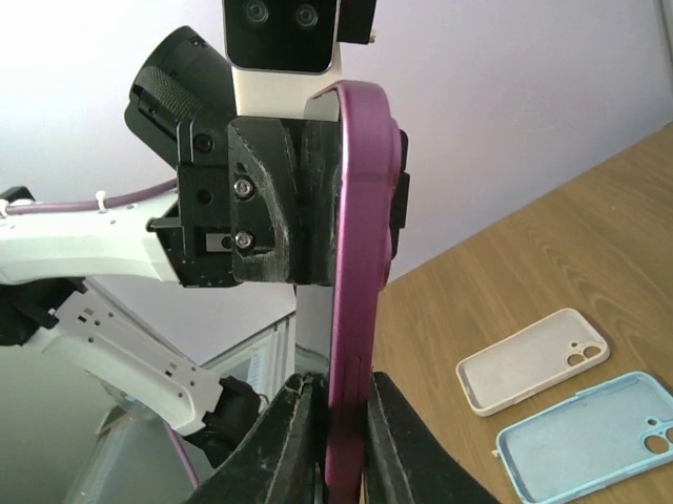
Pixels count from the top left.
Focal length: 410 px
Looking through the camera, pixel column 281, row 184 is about 5 inches away.
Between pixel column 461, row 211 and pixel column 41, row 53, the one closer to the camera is pixel column 41, row 53.
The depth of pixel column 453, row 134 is 25 inches.
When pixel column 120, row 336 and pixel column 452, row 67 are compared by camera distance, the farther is pixel column 452, row 67.
